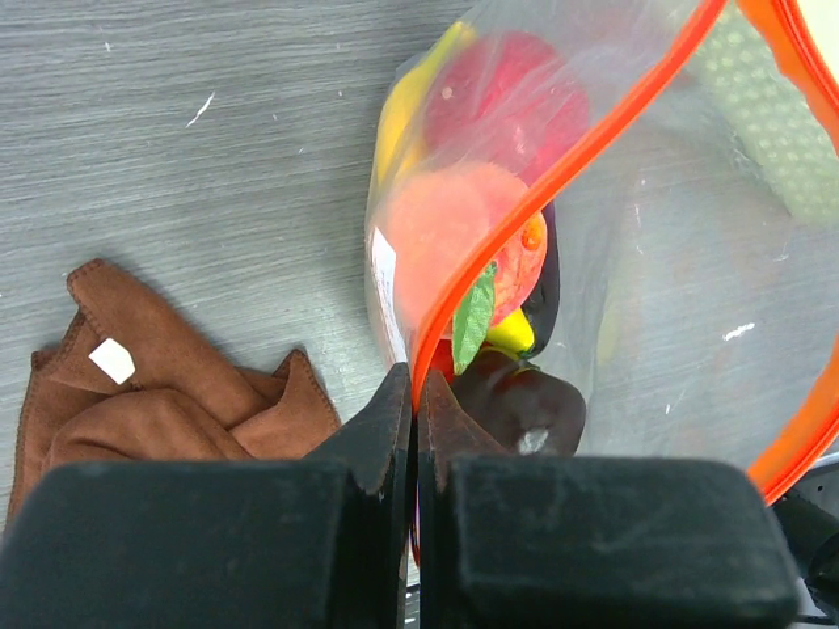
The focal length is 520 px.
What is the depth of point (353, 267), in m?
0.347
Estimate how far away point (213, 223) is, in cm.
31.8
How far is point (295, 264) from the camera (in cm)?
33.7
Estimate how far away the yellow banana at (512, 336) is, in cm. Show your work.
Real size ≈ 1.9 cm
Edge pixels: (500, 346), (530, 323)
Size in the image = √((530 − 500)² + (346 − 323)²) = 38 px
Distance = focal length × real size ÷ size in the image = 520 × 1.9 ÷ 38 = 26.0 cm
